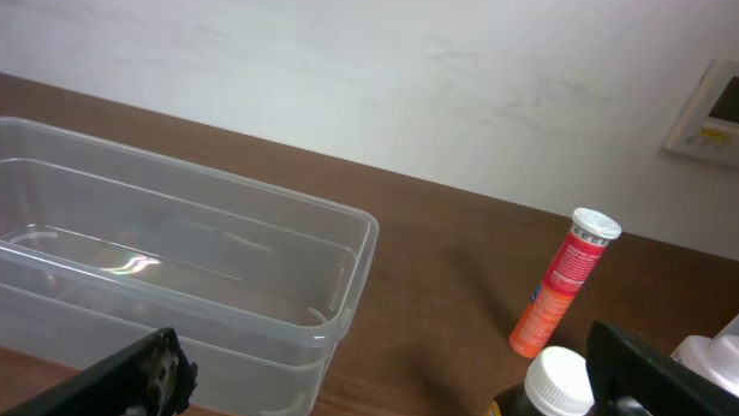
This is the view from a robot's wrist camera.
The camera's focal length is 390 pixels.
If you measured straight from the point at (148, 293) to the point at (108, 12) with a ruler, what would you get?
60.2 cm.

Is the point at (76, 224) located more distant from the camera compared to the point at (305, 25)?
No.

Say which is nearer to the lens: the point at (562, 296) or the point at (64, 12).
The point at (562, 296).

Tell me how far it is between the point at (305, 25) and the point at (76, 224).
38.5 cm.

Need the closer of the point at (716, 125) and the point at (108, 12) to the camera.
The point at (716, 125).

